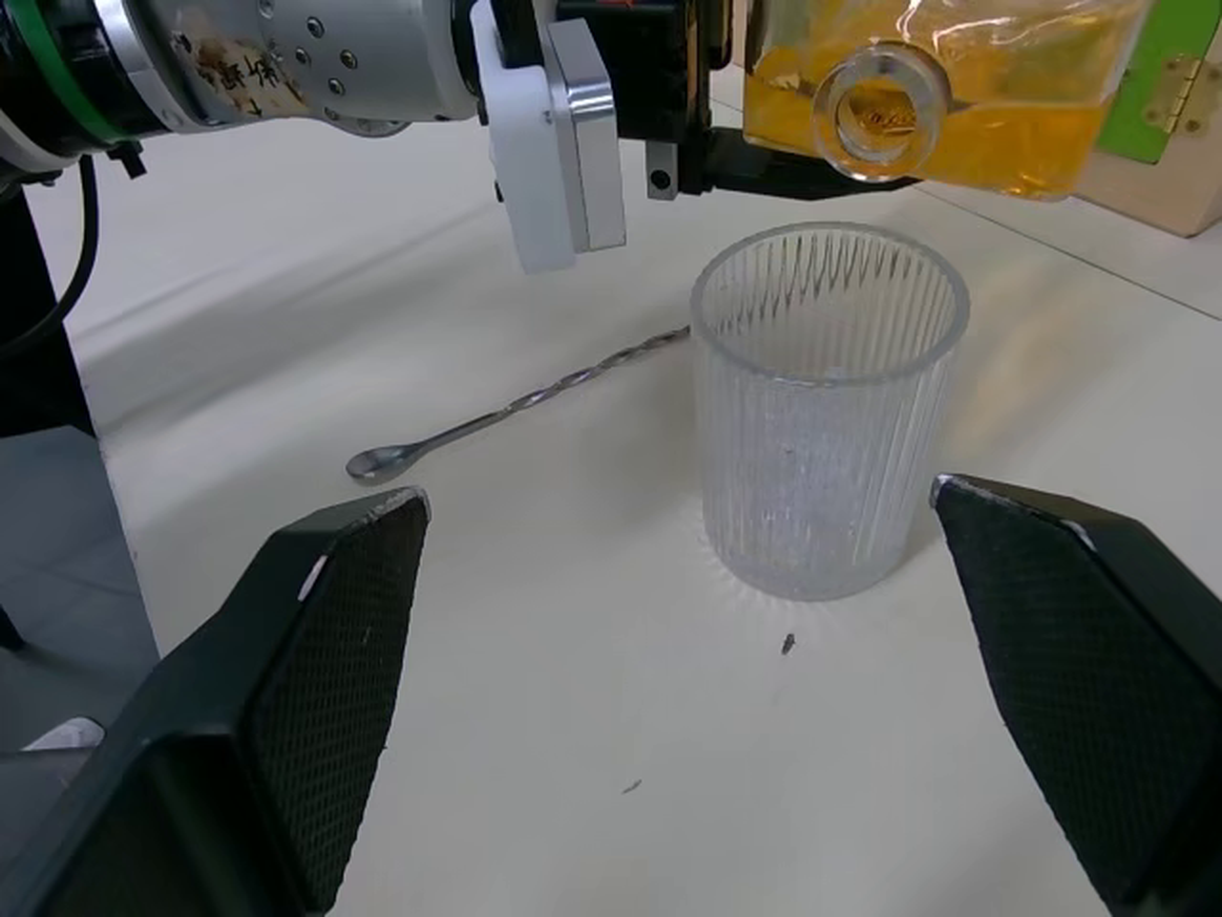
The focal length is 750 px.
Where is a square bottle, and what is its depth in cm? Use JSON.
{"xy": [953, 86], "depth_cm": 15.4}
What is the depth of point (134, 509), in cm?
29.4
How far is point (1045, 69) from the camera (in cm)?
14.7
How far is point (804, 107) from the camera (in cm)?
17.5
